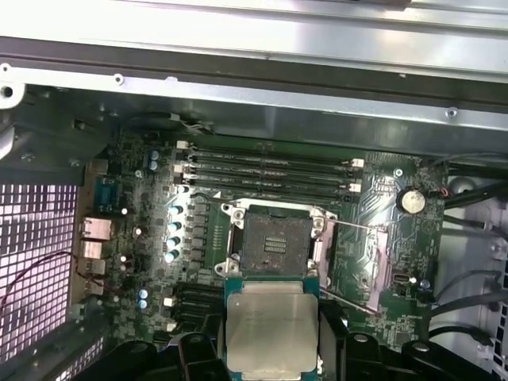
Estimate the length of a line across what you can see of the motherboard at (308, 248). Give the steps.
Physical size ~ 28.7 cm
Endpoints: (110, 236), (436, 256)
Apparent size = sqrt((436 - 110)**2 + (256 - 236)**2) = 327 px
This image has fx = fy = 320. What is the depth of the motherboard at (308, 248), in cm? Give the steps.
Distance = focal length * physical size / apparent size = 320 * 28.7 / 327 = 28.1 cm
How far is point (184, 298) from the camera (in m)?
0.282
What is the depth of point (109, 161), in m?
0.266
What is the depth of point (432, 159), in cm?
27.1
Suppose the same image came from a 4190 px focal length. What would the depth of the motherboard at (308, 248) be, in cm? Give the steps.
Distance = focal length * physical size / apparent size = 4190 * 28.7 / 327 = 367.7 cm
